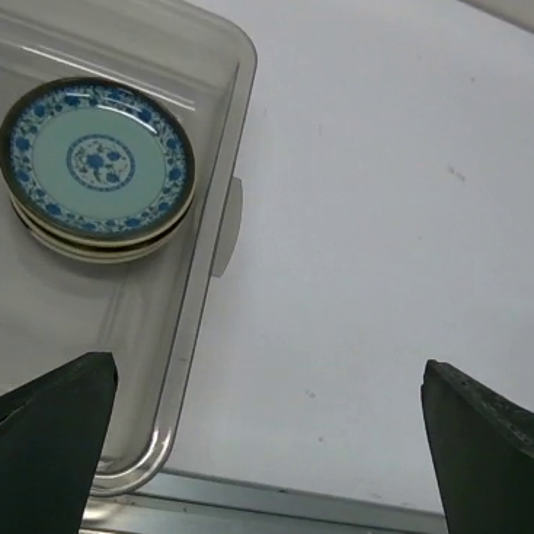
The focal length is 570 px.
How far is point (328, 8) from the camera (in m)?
0.70
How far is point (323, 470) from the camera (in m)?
0.49
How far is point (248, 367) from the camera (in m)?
0.50
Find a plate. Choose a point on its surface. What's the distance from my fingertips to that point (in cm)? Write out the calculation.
Where the fingertips would meet: pixel (264, 367), depth ~ 14.9 cm
Plate: pixel (95, 159), depth ~ 46.1 cm
Ahead = object depth - fingertip depth = 46.1 - 14.9 = 31.2 cm
Right of the fingertips ~ -15.0 cm
Down from the fingertips ~ -13.4 cm
Total distance = sqrt(ahead**2 + right**2 + down**2) = sqrt(31.2**2 + (-15.0)**2 + (-13.4)**2) = 37.1 cm
